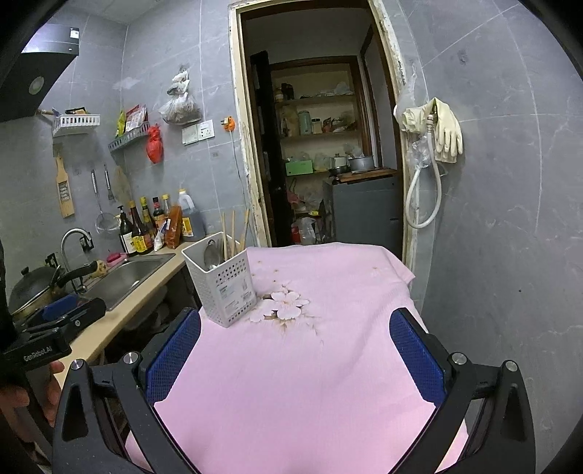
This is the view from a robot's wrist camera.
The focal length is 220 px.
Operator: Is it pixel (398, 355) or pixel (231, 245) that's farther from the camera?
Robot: pixel (231, 245)
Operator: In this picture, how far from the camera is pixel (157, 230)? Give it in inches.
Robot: 39.6
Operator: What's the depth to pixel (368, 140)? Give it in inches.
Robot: 71.4
